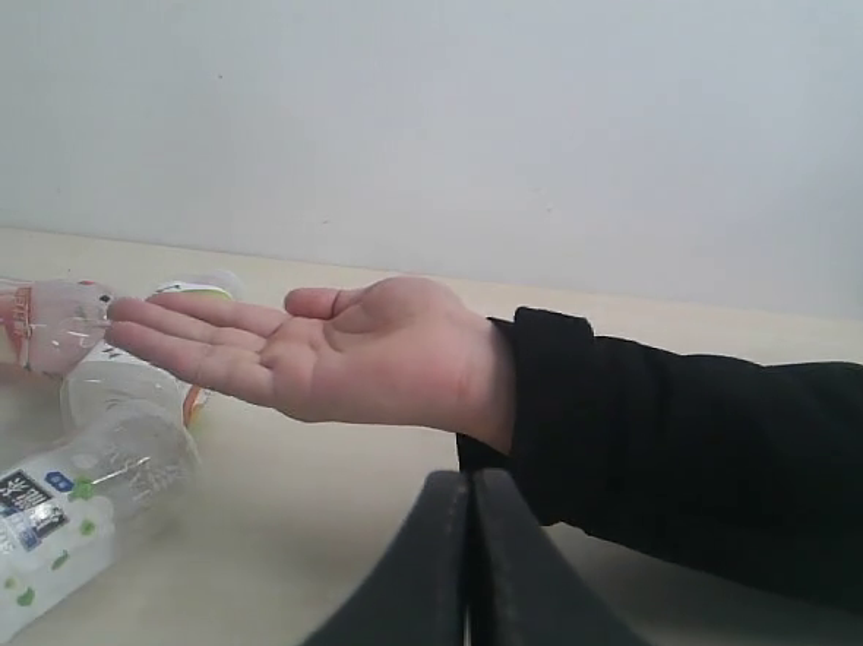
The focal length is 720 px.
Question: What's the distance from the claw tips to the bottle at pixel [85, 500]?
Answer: 25.7 cm

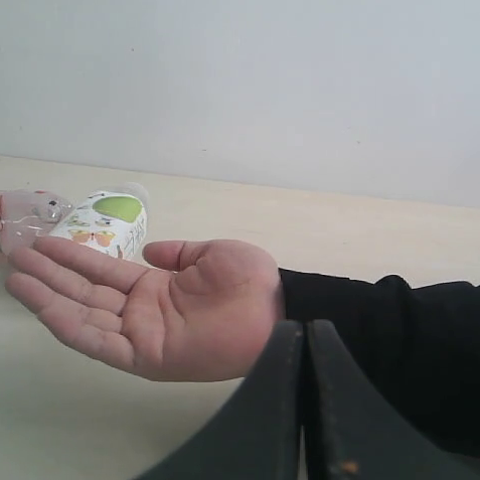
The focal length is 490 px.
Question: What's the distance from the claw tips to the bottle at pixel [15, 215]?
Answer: 43.3 cm

